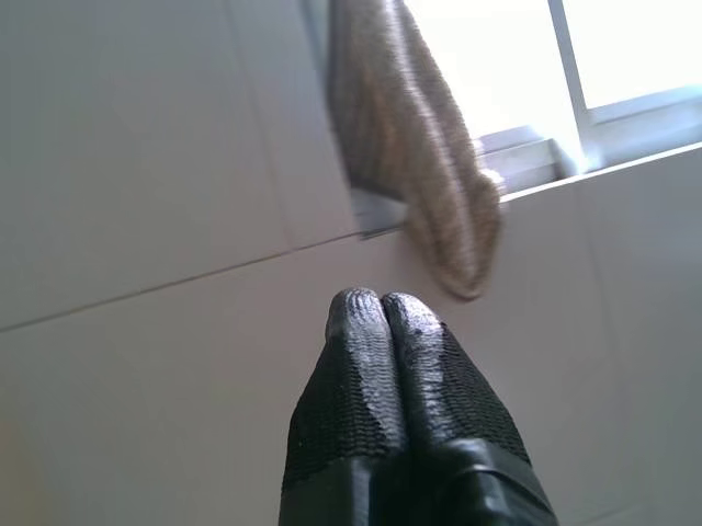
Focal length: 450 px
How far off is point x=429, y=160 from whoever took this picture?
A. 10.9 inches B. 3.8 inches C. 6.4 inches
A
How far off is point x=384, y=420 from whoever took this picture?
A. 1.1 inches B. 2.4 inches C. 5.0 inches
B
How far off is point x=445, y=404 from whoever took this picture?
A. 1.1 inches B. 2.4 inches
B
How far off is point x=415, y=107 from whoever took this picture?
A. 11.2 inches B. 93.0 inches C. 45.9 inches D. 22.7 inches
A
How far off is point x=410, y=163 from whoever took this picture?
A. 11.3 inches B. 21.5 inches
A
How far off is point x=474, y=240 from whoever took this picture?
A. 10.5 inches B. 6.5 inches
A
